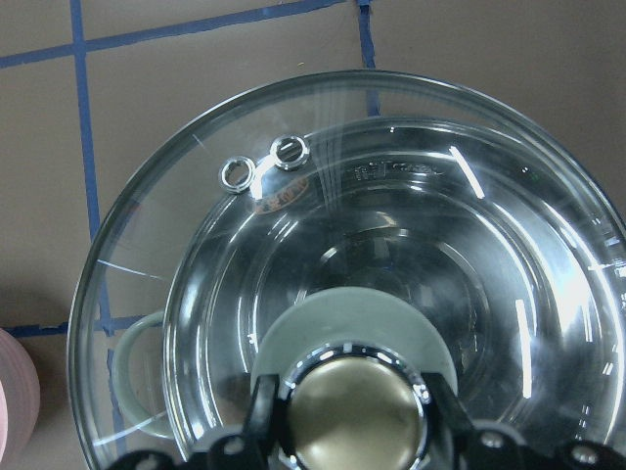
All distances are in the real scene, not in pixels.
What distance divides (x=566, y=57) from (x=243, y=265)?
284 mm

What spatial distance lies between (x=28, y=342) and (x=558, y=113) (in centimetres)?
46.7

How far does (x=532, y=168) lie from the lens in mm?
210

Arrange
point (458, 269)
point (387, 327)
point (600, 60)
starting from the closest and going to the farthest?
1. point (387, 327)
2. point (458, 269)
3. point (600, 60)

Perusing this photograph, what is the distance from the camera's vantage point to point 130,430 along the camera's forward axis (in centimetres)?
22.0

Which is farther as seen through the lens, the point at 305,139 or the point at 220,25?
the point at 220,25

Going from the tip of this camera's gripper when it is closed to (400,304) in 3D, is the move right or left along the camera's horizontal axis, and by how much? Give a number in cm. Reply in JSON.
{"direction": "right", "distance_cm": 2.0}

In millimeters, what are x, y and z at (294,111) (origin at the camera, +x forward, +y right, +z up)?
(219, -10, 60)

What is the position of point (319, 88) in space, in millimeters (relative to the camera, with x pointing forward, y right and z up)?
(214, 2, 69)

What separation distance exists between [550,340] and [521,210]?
0.218 ft

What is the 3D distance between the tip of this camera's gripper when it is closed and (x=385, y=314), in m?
0.032

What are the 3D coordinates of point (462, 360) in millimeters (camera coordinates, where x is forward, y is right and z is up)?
(255, 83, -71)

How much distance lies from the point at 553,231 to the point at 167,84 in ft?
1.022

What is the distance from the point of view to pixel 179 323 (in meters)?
0.237

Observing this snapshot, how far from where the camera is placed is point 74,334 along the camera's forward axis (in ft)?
0.671

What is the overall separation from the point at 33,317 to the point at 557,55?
18.58 inches

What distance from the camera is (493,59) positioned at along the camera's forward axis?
34.2 centimetres

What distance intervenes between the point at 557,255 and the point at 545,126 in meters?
0.157

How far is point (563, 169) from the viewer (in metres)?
0.203

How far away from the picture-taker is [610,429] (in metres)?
0.201

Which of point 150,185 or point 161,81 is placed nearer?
point 150,185

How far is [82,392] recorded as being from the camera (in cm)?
20.0

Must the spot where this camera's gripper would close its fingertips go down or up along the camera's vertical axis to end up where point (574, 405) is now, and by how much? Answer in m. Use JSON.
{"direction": "down", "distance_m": 0.024}

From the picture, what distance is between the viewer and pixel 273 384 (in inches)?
5.70

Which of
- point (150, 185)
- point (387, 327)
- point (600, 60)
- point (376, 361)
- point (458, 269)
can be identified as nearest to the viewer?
point (376, 361)

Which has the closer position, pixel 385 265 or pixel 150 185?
pixel 150 185

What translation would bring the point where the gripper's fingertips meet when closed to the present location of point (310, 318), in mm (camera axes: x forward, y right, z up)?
(3, -13, 28)
